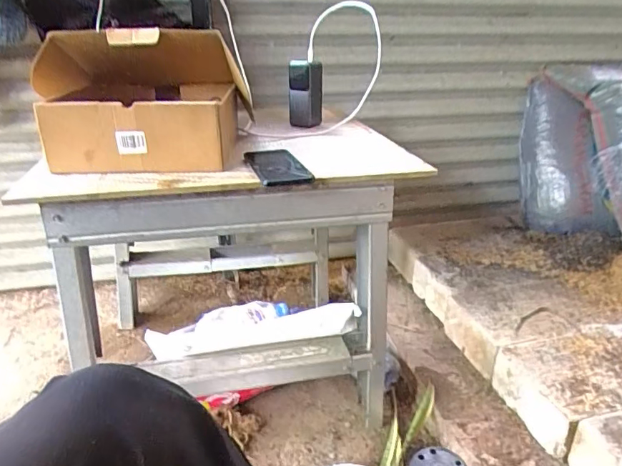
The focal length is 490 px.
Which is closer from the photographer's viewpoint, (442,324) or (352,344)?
(352,344)

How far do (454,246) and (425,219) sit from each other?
0.742ft

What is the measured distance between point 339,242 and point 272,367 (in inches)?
29.67

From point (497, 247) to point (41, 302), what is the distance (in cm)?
127.4

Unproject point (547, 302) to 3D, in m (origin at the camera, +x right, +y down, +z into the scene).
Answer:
(0.549, 0.162, 1.129)

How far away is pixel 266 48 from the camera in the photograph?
3.545ft

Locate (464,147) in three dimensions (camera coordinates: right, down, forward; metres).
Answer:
(0.479, -0.267, 1.517)

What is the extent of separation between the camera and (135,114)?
2.129ft

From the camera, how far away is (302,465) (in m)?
0.897

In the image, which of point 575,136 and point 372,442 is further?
point 575,136

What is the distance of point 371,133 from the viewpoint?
0.960 metres

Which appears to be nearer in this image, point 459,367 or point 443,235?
point 459,367

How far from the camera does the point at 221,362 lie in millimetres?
854

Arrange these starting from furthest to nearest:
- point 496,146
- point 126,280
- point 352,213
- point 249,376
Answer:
point 496,146, point 126,280, point 249,376, point 352,213

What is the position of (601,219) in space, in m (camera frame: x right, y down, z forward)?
(0.840, -0.038, 1.404)

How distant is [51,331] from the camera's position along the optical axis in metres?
1.196

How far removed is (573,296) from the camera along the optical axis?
3.816ft

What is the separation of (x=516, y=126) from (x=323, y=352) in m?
1.093

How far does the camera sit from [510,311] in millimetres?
1088

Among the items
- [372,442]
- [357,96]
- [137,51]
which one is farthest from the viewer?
[357,96]

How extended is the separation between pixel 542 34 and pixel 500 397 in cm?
117.6

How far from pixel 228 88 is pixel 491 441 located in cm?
77.0

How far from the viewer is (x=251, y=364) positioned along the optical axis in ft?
2.808
